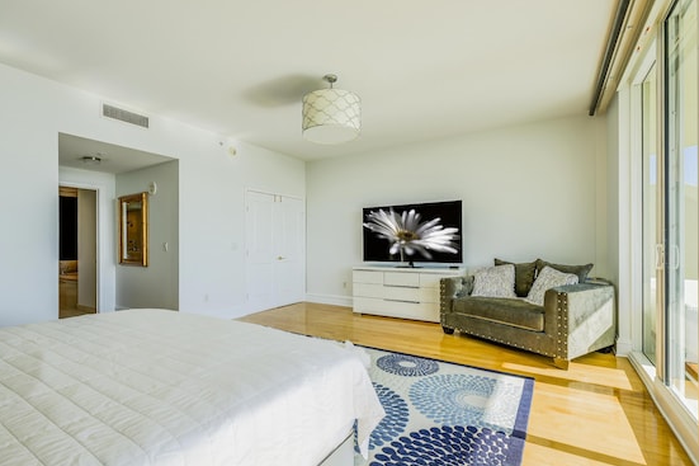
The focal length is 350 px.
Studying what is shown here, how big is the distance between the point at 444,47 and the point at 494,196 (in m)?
2.55

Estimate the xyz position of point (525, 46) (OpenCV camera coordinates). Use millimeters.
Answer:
(1364, -1448, 2703)

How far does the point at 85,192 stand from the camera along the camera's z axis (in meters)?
5.54

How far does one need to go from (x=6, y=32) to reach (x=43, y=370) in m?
2.62

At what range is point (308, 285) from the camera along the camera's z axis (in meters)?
6.40

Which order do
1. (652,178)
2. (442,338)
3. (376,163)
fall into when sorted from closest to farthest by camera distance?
1. (652,178)
2. (442,338)
3. (376,163)

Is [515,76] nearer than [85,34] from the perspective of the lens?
No

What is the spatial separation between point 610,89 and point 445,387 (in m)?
3.22

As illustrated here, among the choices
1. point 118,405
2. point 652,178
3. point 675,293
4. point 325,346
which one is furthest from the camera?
point 652,178

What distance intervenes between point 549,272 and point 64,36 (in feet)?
15.9

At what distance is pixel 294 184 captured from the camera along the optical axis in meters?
6.20

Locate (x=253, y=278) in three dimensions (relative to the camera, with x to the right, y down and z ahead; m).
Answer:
(-1.49, 0.70, 5.33)

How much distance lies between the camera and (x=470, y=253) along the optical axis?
4.89 m

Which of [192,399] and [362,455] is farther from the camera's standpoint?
[362,455]

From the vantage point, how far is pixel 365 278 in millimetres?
5195

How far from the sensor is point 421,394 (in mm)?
2525

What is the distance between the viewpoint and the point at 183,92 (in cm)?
345

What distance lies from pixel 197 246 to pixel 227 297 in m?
0.87

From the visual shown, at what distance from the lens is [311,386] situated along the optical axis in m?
1.32

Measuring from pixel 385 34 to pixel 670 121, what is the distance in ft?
6.54

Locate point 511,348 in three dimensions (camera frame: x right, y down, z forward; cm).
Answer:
(166, 118, 361)

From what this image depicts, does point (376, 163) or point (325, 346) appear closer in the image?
point (325, 346)

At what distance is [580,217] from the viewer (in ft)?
13.8
